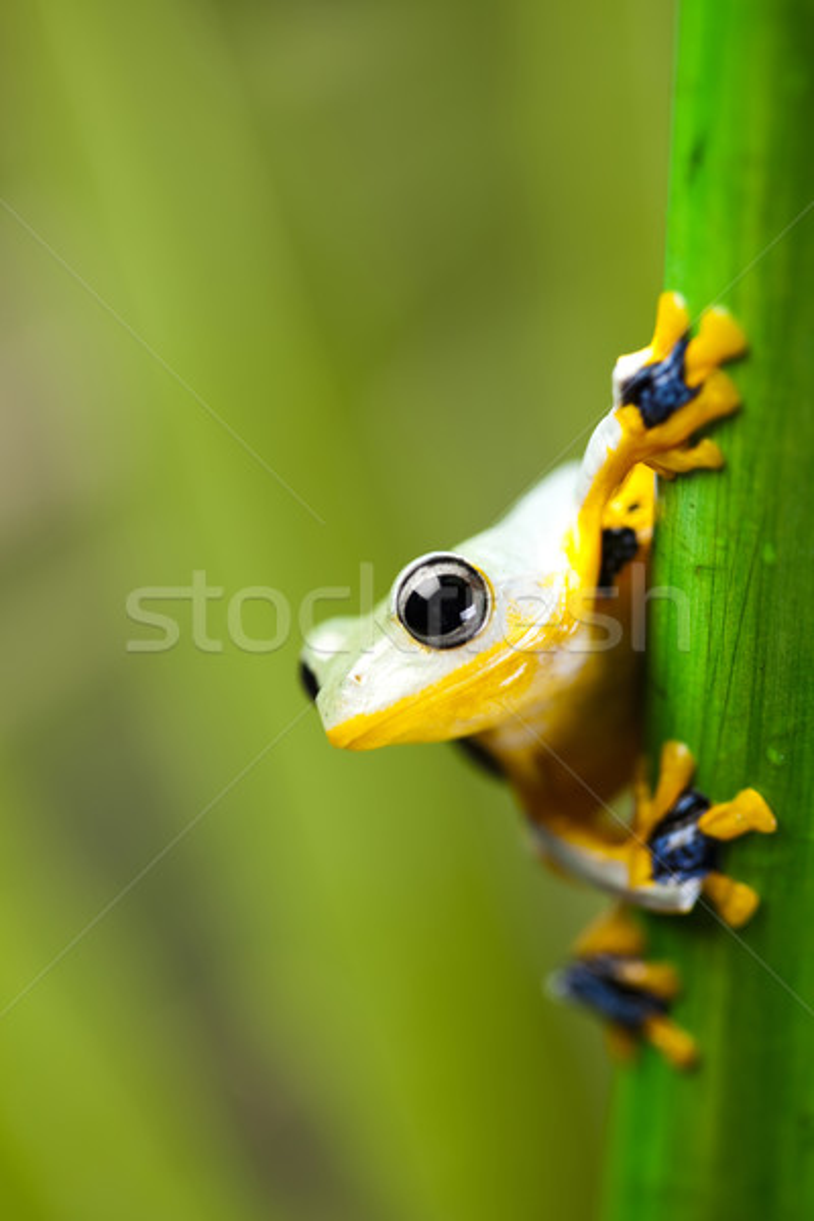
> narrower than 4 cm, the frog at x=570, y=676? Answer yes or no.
yes
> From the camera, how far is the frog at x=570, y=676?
17.0 cm
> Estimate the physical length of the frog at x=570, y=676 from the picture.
6.5 cm
